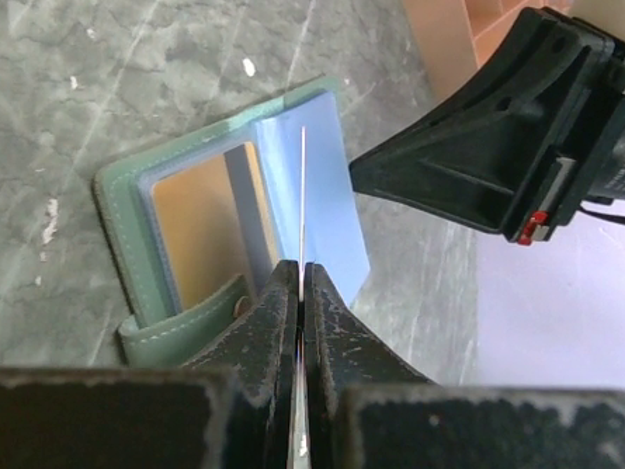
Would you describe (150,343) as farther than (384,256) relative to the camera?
No

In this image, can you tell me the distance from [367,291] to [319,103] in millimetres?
119

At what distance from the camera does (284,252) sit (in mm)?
211

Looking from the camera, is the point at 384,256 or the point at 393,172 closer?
the point at 393,172

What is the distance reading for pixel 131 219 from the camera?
0.15 m

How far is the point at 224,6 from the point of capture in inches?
7.58

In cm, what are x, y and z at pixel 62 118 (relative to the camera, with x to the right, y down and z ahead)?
(-6.1, -2.8, 13.2)

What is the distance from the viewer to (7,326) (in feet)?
0.39

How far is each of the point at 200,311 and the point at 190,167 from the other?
0.141 ft

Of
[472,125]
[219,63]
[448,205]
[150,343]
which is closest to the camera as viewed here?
[150,343]

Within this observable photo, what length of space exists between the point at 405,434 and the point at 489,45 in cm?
46.7

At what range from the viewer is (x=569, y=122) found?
9.47 inches

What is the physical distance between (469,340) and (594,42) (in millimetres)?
409

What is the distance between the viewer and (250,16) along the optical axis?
0.21 m

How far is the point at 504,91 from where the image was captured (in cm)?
24.6

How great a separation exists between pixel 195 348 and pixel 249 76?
10.7 cm

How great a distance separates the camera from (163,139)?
0.16m

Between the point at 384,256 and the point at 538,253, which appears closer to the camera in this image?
the point at 384,256

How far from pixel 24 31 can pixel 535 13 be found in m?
0.22

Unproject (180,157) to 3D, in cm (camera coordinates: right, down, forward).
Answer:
(-4.0, -2.3, 16.5)

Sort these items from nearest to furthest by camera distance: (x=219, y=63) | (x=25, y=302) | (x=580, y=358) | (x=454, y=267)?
(x=25, y=302) < (x=219, y=63) < (x=454, y=267) < (x=580, y=358)

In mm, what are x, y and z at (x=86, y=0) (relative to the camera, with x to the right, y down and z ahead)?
(-58, -60, 138)

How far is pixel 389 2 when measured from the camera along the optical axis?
363 mm
